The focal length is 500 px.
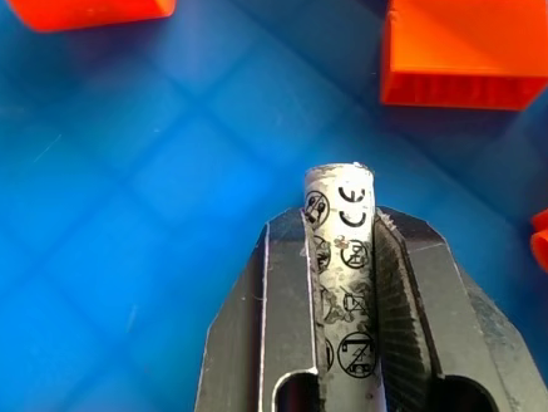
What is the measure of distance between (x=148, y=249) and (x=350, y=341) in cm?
5.0

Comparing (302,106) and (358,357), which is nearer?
(358,357)

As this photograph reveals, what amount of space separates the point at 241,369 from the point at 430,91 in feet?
0.253

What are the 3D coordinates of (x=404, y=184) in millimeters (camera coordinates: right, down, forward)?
(30, -5, 113)

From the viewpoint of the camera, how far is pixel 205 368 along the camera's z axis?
0.062 meters

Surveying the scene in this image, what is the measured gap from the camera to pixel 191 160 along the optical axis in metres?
0.117

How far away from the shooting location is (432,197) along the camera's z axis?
0.367ft

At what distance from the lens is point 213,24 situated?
126mm

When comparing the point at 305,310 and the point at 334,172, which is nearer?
the point at 305,310

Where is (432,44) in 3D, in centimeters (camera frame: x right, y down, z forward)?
(3.3, -3.4, 10.4)

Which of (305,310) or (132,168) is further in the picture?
(132,168)

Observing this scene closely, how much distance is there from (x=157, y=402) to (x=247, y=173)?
5.3 cm

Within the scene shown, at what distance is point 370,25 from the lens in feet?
0.408

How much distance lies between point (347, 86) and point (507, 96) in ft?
0.116

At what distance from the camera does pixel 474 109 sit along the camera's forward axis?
117 millimetres

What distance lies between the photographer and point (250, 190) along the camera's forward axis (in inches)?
4.50

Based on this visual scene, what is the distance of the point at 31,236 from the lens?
113 millimetres
